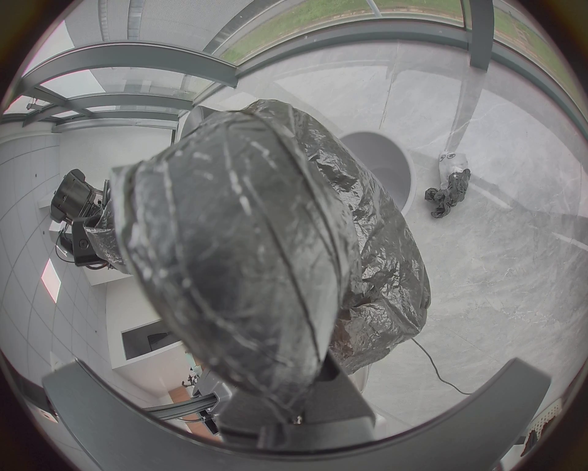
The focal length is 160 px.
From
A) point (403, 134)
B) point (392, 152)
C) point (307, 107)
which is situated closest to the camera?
point (392, 152)

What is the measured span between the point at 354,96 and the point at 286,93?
0.384 meters

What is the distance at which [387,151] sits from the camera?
29.4 centimetres

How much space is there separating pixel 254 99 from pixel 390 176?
970 mm

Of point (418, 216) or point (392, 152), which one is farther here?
point (418, 216)

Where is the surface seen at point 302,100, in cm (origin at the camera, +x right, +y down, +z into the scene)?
(4.2, -62.7, 59.4)

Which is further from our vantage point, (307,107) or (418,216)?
(307,107)

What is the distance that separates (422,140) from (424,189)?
0.150m

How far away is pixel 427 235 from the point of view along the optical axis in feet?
1.286

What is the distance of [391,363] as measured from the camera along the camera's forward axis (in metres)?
0.476

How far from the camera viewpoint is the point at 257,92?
0.782 metres

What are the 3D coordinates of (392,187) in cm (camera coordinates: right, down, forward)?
(30.5, -14.8, 42.5)

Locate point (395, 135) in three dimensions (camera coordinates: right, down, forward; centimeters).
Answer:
(32.7, -31.8, 39.9)

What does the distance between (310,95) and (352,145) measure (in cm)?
48.4

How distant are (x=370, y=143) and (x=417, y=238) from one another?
32.4cm

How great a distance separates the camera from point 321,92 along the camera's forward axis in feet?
1.727

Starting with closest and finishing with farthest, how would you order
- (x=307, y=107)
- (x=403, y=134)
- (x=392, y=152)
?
(x=392, y=152)
(x=403, y=134)
(x=307, y=107)

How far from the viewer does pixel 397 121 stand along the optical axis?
382 mm

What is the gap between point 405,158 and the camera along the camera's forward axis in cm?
22.9

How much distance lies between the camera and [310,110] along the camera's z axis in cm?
57.8

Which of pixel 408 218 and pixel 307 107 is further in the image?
pixel 307 107

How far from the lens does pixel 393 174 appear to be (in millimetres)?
402

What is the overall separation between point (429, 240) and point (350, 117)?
0.500m
